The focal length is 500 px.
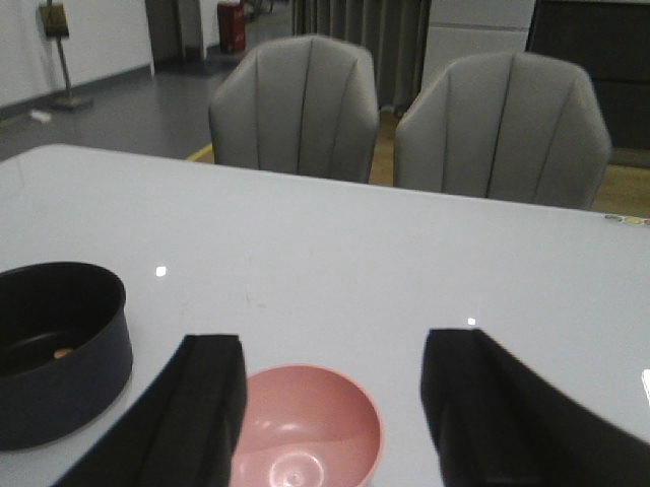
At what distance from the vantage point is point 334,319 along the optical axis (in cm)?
57.8

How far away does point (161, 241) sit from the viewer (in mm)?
737

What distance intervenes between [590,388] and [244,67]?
1141 millimetres

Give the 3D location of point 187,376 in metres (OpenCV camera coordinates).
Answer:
(-0.027, 0.030, 0.102)

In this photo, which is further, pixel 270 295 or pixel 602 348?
pixel 270 295

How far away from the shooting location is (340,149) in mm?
1313

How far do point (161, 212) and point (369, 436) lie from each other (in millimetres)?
551

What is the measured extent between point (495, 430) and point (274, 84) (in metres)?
1.358

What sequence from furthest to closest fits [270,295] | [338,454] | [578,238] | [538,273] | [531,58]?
[531,58] > [578,238] > [538,273] > [270,295] > [338,454]

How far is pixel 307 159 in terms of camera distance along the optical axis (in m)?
1.403

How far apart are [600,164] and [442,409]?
1.121 metres

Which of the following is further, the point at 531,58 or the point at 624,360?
the point at 531,58

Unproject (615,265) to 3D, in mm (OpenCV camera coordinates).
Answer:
(393, 45, 674)

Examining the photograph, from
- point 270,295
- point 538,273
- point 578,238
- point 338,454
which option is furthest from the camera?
point 578,238

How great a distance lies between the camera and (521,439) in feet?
0.257

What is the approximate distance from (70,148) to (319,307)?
758 millimetres

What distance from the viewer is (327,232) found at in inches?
29.75

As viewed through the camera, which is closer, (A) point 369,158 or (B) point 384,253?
(B) point 384,253

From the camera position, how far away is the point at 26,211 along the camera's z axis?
0.822 m

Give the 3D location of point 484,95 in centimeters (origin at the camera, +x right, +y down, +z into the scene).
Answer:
(38.9, -32.4, 120.1)

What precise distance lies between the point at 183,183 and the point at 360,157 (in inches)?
19.61

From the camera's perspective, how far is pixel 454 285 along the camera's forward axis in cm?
63.6

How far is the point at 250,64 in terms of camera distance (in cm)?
134.4
